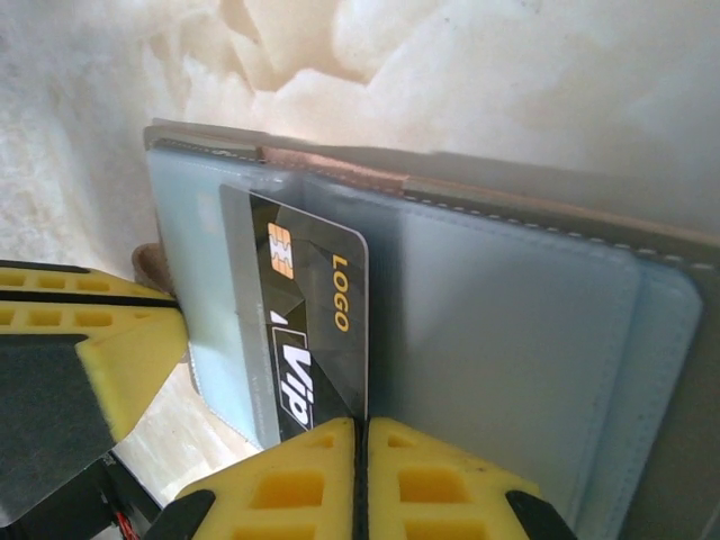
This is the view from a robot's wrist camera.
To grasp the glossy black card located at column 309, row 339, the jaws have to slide left.
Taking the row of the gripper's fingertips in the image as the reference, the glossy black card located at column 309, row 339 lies above it.
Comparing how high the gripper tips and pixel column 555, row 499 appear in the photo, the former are higher.
